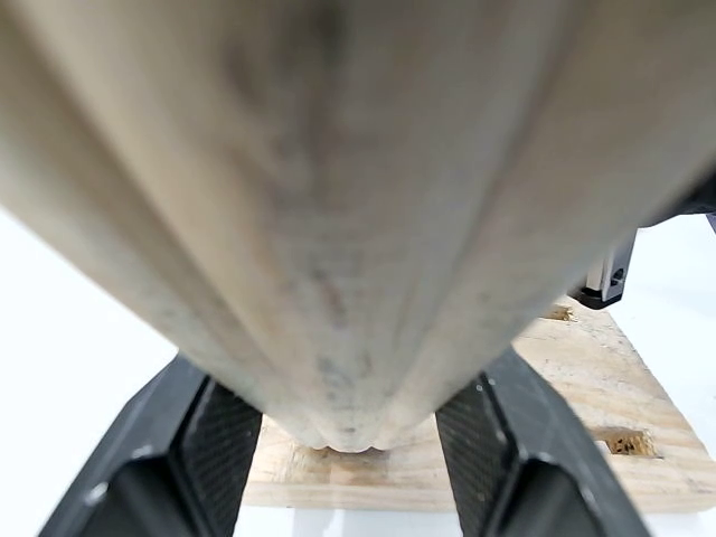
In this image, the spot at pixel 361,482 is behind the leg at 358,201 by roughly 9.1 cm.
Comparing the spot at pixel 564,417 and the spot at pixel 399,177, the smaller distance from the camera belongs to the spot at pixel 399,177.
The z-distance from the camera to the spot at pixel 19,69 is 2.6 cm.
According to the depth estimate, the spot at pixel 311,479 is 12.6 cm from the camera.
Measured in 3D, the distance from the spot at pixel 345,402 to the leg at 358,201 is 4.7 cm.
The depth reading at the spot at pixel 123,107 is 3.2 cm.
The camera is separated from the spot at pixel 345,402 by 7.0 cm.
